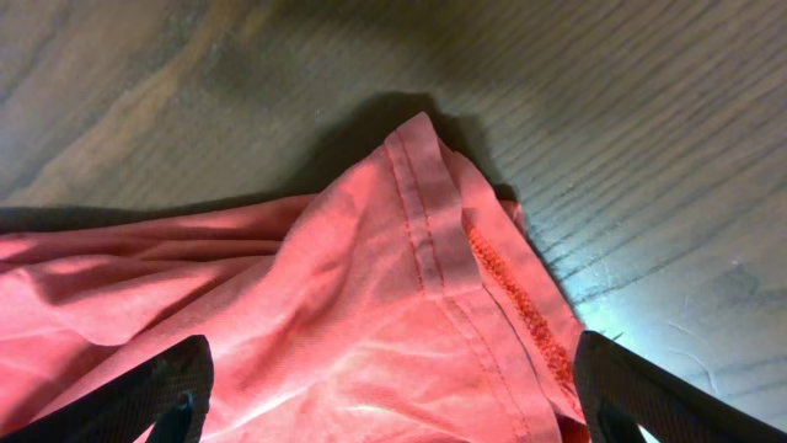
Operator: How far does the hand need to go straight ahead to be even with the red cloth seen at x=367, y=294?
Robot: 1.5 inches
Operator: With a tolerance of 0.9 inches, is the gripper pointed at the red cloth?
Robot: yes
